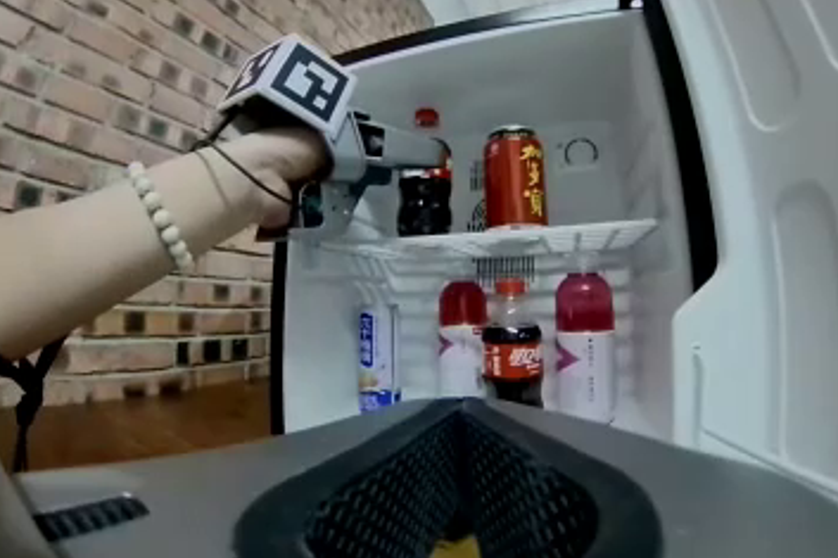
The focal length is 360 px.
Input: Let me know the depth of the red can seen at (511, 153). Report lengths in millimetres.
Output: about 362 millimetres
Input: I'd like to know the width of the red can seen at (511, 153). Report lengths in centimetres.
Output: about 6.1 centimetres
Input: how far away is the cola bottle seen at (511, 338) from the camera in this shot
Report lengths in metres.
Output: about 0.324 metres
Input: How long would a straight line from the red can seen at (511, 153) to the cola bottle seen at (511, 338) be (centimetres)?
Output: about 18.4 centimetres
